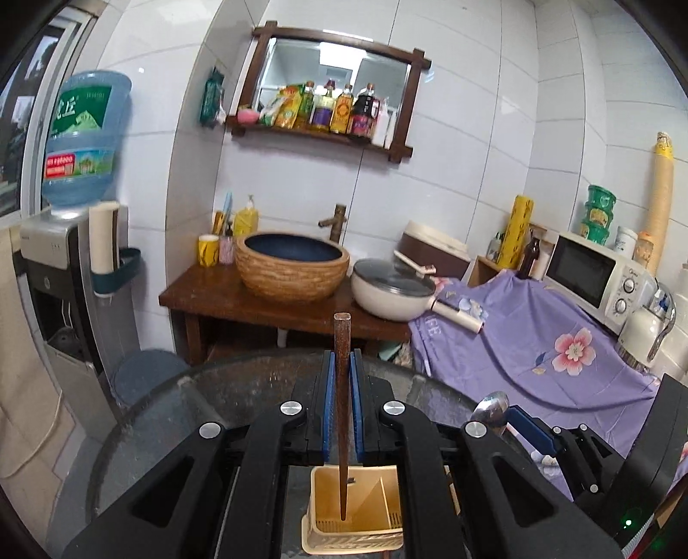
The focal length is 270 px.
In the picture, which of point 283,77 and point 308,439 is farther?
point 283,77

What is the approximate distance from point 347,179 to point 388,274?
0.47 meters

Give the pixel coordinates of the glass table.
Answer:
(241, 387)

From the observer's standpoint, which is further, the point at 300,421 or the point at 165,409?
the point at 165,409

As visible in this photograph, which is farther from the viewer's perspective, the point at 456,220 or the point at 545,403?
the point at 456,220

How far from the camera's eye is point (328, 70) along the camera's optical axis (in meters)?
0.83

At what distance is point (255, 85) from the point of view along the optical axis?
79.6 cm

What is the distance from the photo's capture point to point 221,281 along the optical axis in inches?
32.99

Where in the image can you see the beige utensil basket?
(388,538)

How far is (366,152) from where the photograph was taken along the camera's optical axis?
991mm

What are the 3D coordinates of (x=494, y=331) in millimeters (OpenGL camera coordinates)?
(510, -143, -778)

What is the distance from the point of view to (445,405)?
1.679 feet

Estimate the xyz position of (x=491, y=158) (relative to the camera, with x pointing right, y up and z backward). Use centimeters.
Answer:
(72.7, 64.1, -103.4)

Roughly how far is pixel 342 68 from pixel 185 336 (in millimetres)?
1265

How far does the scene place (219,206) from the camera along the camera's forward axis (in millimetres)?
1009

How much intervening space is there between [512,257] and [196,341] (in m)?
1.33

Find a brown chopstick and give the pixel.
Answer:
[343, 413]

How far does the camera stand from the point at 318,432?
71 millimetres

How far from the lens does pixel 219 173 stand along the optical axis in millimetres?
952

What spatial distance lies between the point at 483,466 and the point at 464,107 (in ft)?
4.46
